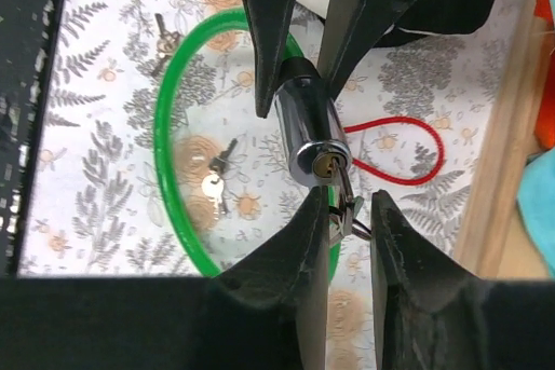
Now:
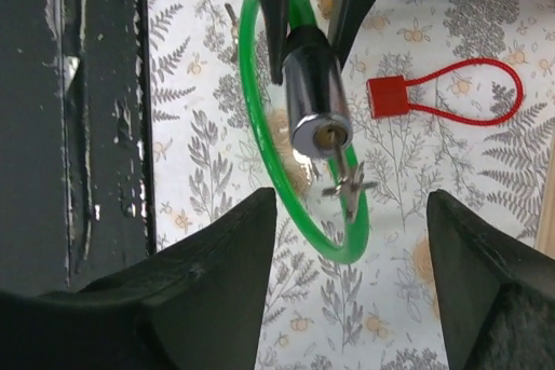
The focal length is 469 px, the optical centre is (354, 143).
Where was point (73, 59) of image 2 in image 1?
out of view
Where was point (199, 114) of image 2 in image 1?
[103, 126]
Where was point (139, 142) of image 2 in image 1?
[23, 146]
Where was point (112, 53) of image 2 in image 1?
[11, 40]
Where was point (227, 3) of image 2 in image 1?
[158, 13]
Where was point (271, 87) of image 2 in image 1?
[191, 111]
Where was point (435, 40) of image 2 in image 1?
[368, 92]
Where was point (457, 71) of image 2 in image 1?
[384, 126]
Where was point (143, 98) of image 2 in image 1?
[38, 97]
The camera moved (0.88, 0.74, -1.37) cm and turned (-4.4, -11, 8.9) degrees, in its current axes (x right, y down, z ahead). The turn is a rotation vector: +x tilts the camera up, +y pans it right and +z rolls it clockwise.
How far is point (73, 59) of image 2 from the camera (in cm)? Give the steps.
In image 1: out of view, so can't triangulate
Depth ~ 38.3 cm
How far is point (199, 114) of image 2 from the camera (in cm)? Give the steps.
In image 1: (103, 126)
Lens distortion: small
With the camera's turn undone = (103, 126) rotated by (4.4, 11, -8.9) degrees = (206, 122)
Disparity in y = 122 - 114 = 8 px, too small to triangulate
Depth ~ 39.2 cm
